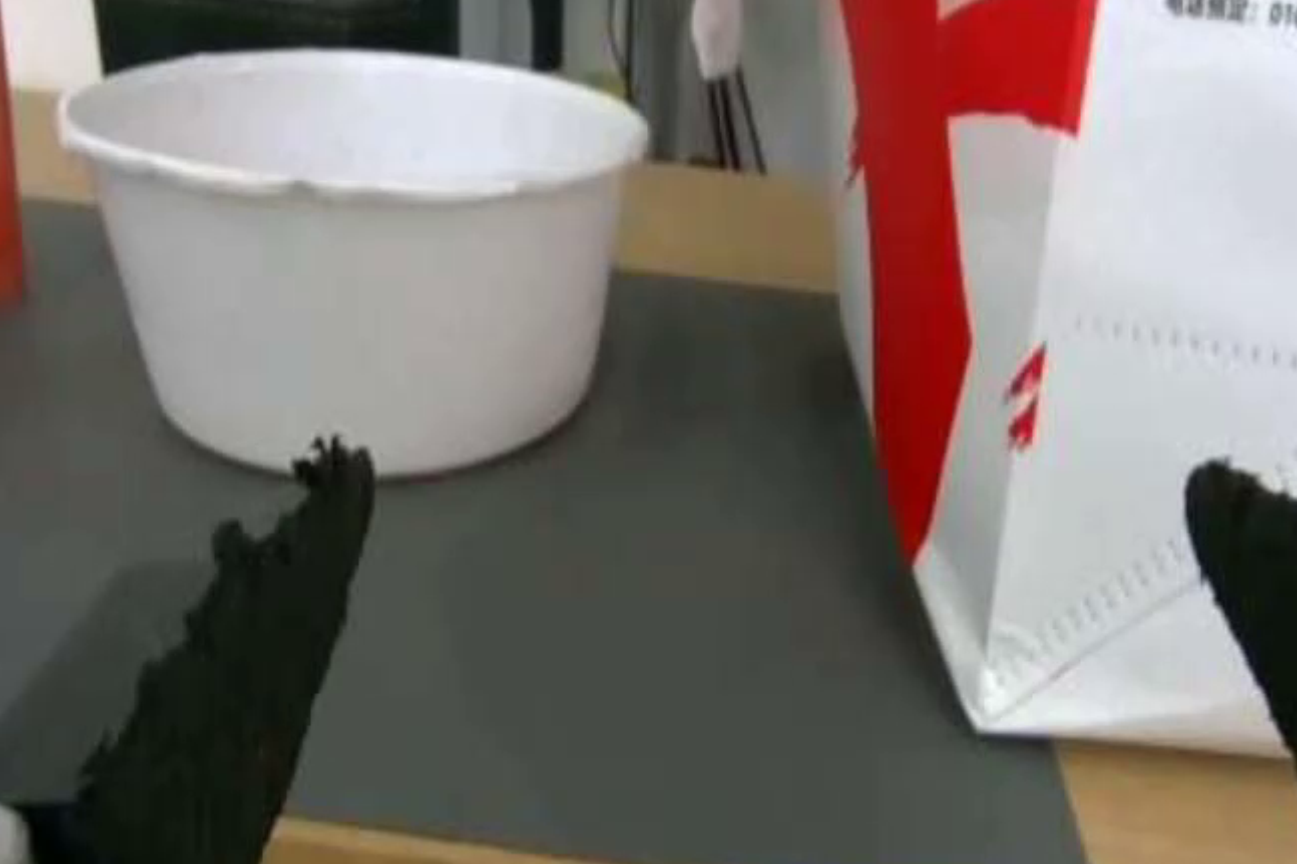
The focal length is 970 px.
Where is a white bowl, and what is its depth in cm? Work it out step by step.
Position in the image: (357, 257)
Opposite edges: (113, 250), (608, 277)
Size in the image = √((608 − 113)² + (277 − 250)²) = 496 px
True size ≈ 18.2 cm
Distance from the camera = focal length × true size / size in the image = 970 × 18.2 / 496 = 35.6 cm
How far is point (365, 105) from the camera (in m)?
0.51
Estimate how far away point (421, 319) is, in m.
0.34
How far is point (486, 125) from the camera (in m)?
0.52
